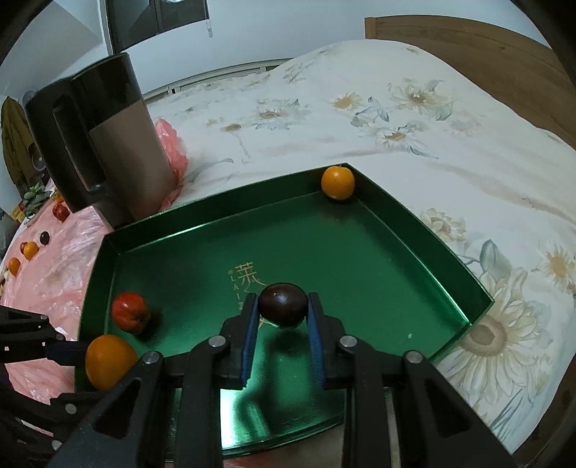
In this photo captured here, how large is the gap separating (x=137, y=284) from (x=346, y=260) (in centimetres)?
19.8

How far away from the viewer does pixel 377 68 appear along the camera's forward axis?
45.7 centimetres

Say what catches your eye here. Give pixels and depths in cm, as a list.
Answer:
- dark plum (283, 304): 10.8 cm
- floral quilt (396, 126): 35.6 cm

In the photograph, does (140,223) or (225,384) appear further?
(140,223)

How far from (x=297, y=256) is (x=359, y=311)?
71 millimetres

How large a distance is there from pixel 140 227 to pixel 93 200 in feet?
0.272

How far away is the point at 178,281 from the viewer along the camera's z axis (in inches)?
7.14

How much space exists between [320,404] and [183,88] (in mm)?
2138

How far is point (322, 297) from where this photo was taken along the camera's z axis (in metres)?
0.161

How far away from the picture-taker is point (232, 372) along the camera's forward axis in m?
0.067

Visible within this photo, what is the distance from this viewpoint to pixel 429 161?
0.270 m

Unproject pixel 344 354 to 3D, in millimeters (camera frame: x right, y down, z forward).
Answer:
(23, 42, 73)

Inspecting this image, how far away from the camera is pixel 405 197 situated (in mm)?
226

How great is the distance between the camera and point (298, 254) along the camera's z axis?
7.58 inches

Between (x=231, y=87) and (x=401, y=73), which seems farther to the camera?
(x=231, y=87)

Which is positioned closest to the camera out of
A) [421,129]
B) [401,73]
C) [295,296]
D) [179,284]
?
[295,296]

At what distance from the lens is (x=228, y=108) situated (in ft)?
1.832

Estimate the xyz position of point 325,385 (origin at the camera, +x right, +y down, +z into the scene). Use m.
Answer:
(0.016, 0.050, 0.065)
